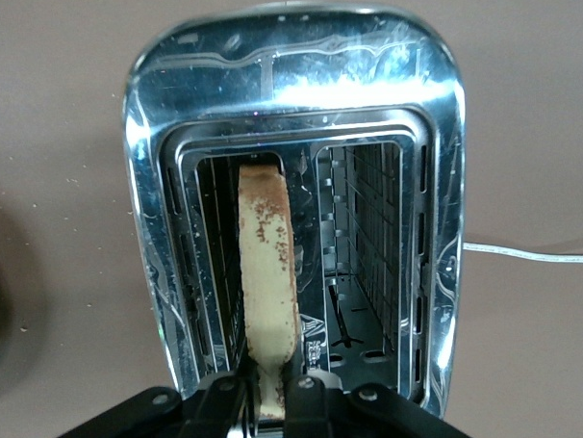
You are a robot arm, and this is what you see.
[INFO] the toast @ [266, 275] camera range (metres): 0.131
[INFO] the spot at [136, 269] camera range (metres): 0.368
[INFO] the spot at [323, 401] camera range (metres): 0.108
